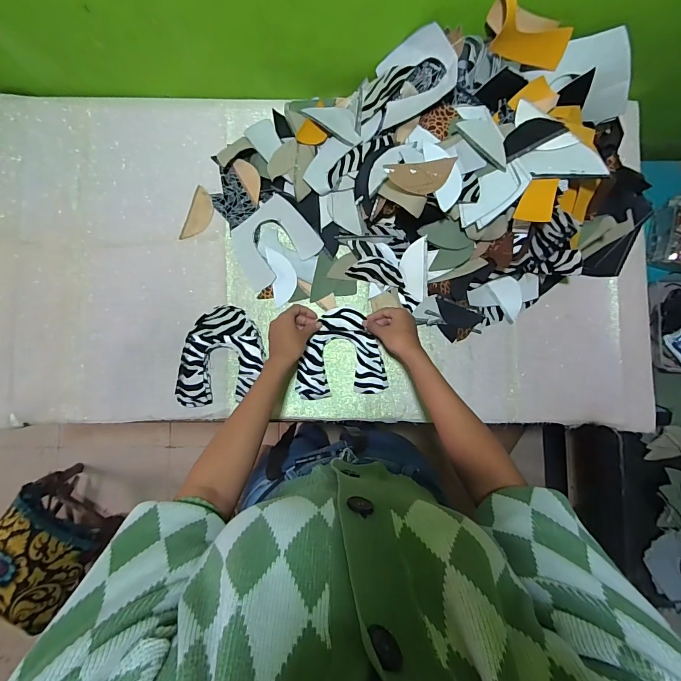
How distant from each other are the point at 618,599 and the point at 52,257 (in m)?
0.891

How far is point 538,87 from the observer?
572 mm

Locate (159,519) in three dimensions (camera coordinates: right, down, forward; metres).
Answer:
(-0.157, 0.155, 0.321)

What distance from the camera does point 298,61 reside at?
0.636 m

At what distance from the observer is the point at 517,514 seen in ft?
1.142

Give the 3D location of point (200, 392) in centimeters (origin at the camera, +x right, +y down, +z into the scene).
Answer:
(-24.2, 9.0, 64.2)

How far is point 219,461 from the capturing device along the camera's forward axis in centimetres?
42.2

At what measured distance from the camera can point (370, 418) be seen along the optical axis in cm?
66.2

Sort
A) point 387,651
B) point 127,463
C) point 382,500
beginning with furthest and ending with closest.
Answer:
point 127,463 > point 382,500 > point 387,651

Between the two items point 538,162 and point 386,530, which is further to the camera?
point 538,162

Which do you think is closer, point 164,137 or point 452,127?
point 452,127

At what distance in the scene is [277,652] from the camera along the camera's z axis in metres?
0.197

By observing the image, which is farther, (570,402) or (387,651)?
(570,402)

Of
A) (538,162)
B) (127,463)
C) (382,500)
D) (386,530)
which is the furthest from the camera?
(127,463)

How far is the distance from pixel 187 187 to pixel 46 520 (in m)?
0.978

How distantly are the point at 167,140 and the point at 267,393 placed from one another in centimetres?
53.4

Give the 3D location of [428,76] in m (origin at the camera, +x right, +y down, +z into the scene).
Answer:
(0.136, -0.410, 0.575)

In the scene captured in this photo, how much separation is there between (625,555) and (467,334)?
0.585m

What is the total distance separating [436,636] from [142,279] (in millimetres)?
686

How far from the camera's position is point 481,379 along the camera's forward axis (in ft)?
2.219

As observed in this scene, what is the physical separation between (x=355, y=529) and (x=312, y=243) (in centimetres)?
50.2

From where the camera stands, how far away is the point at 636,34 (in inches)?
21.73

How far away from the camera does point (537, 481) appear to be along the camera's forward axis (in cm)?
138.5
